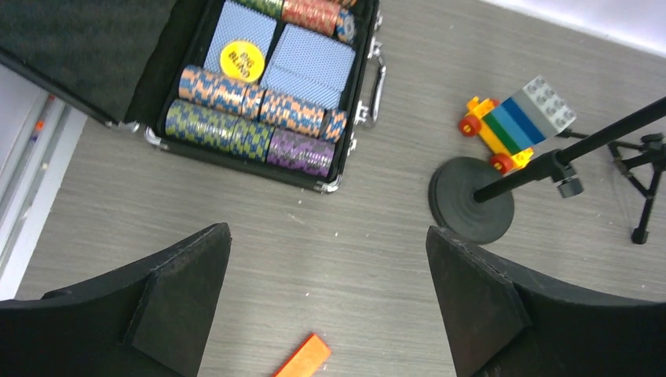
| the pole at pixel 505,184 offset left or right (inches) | right by 7.4 |
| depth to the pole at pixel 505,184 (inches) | 14.2 |
